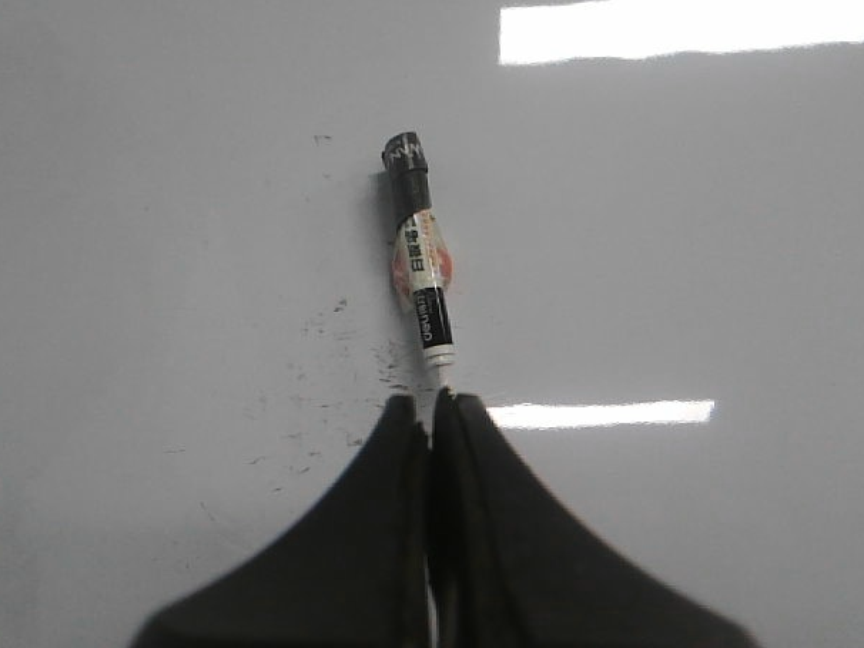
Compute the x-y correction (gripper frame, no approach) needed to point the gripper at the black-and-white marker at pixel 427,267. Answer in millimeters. left 2 millimeters, then down 36 millimeters
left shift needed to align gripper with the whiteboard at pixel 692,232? nope
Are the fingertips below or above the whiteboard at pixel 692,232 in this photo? below
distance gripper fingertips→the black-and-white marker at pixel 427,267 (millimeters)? 225 millimeters
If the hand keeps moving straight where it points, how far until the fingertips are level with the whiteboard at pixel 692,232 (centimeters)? 25.4 centimeters
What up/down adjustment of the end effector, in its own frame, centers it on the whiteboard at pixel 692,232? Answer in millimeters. down 29 millimeters
